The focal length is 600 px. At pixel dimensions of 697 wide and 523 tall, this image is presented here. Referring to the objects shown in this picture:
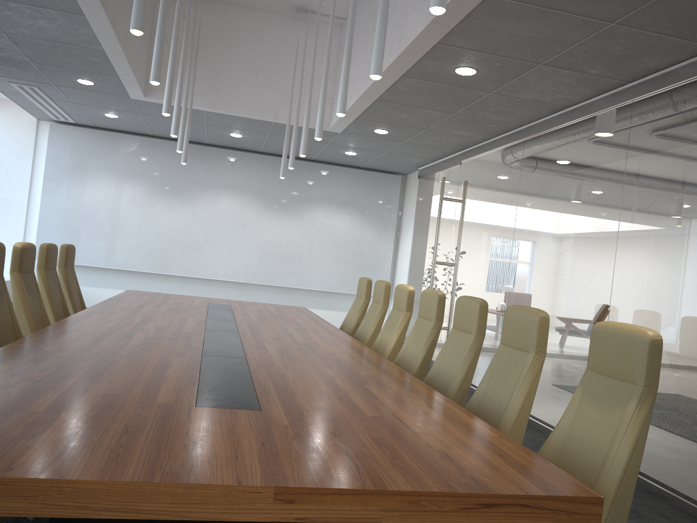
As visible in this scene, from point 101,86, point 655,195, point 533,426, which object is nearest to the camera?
point 655,195

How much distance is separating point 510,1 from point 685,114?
186 cm

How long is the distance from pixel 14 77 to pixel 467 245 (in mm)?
6628

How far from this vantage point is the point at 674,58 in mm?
4914

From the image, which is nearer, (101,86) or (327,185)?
(101,86)

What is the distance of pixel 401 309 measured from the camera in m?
5.86

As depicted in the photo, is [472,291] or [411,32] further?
[472,291]

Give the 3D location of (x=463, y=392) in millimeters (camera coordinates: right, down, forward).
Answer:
(790, 898, 4136)

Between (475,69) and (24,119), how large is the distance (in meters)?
8.73

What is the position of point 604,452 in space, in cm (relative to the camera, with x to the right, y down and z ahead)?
(115, 86, 271)

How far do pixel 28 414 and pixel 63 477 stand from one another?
2.02 feet

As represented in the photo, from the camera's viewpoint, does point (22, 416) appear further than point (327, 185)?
No

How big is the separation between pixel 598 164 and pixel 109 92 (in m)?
6.33

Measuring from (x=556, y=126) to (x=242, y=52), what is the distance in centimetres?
446

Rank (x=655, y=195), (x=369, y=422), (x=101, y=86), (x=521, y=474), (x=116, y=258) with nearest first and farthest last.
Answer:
(x=521, y=474) → (x=369, y=422) → (x=655, y=195) → (x=101, y=86) → (x=116, y=258)

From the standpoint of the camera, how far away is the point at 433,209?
10.5 meters

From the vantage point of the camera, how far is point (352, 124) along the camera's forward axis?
27.9 ft

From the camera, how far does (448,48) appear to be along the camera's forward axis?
5239 mm

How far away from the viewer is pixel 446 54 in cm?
541

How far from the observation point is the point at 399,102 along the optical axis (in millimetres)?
7109

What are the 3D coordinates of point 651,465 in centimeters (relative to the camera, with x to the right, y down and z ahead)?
(243, 164, 485)

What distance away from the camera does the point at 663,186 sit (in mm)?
5078

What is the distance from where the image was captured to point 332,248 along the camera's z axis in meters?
11.9
